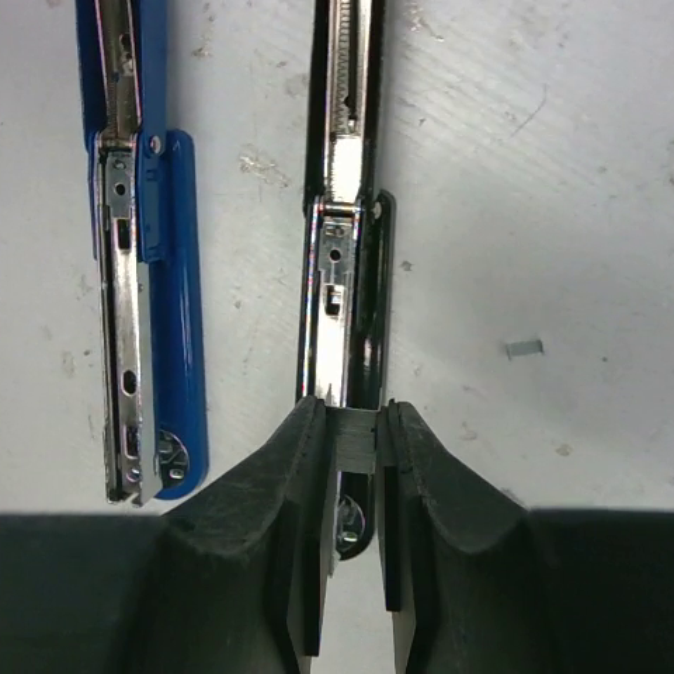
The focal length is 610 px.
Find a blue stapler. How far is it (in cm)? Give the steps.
Pixel: (138, 150)
Edge pixels: (94, 253), (196, 247)
Size in the image = √((196 − 94)² + (253 − 247)²) = 102 px
Actual size ≈ 3.7 cm
Distance from the camera = focal length × actual size / size in the image = 610 × 3.7 / 102 = 22.1 cm
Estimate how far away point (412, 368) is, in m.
0.239
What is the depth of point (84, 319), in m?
0.258
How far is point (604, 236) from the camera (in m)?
0.216
